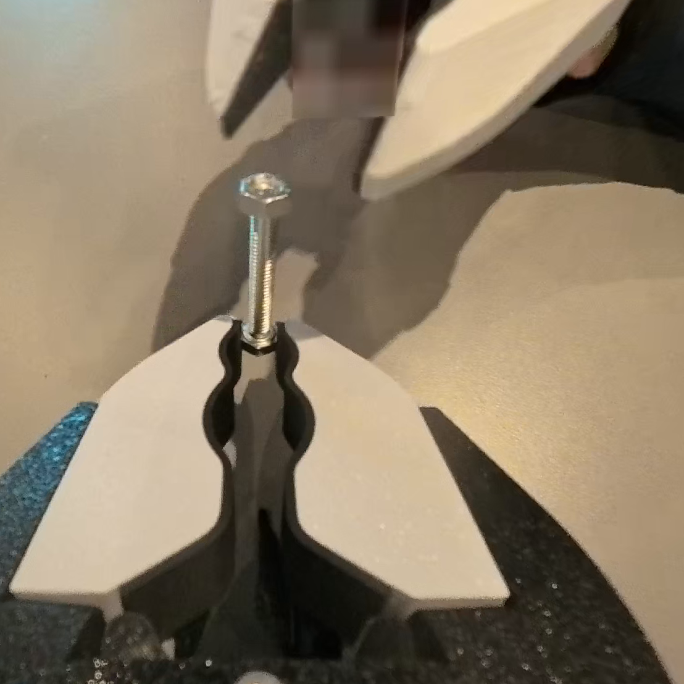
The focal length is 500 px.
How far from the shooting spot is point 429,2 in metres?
0.12

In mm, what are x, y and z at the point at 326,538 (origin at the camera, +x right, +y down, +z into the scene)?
(-3, 28, 70)

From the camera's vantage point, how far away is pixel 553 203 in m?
0.21

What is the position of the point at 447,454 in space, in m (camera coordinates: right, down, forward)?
(0.017, 0.020, 0.089)

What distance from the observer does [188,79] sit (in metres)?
0.23

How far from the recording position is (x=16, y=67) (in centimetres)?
22.5

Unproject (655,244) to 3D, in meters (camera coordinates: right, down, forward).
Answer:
(0.112, -0.035, 0.210)

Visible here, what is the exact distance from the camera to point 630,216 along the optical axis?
215mm

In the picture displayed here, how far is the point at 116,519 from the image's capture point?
6.7 cm

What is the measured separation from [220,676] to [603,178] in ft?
0.76

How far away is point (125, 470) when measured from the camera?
75 mm

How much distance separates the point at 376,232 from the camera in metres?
0.20

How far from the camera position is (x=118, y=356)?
163 mm
